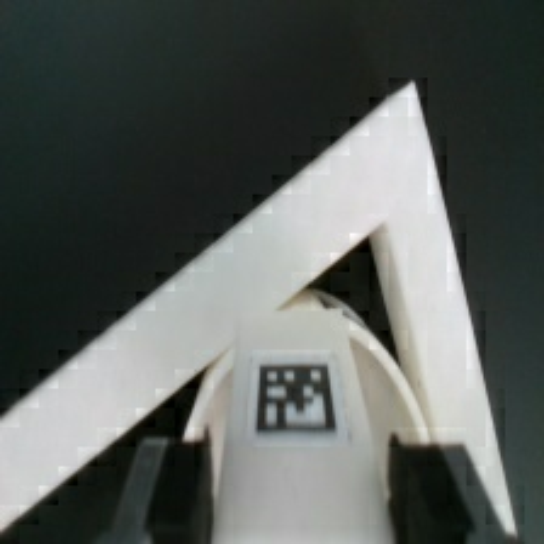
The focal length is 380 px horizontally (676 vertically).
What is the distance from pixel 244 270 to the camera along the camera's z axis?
0.433 feet

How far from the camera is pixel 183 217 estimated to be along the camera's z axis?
6.30 inches

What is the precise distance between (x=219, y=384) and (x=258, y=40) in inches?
3.12

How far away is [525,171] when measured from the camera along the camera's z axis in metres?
0.164

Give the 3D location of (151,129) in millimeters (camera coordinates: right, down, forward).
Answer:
(-51, -32, 157)

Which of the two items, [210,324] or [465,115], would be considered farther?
[465,115]

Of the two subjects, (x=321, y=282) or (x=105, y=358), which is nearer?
(x=105, y=358)

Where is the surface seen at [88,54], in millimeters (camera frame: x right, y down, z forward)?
(-75, -48, 154)

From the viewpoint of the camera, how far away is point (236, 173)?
0.523 feet

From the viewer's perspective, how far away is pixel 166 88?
156 millimetres

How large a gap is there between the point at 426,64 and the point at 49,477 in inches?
6.62

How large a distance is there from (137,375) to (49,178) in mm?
65

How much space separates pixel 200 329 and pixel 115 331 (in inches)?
1.14

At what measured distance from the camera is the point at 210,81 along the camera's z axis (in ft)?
0.514

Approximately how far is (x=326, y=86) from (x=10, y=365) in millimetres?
148

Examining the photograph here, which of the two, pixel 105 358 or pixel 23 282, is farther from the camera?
pixel 23 282

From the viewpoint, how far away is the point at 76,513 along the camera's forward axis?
16.8 centimetres

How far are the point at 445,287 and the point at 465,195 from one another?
1.62 inches

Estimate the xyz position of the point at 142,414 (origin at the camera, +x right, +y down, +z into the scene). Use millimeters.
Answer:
(-47, 29, 134)

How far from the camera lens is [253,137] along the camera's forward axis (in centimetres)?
15.9

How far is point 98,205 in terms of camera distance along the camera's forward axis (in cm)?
15.9
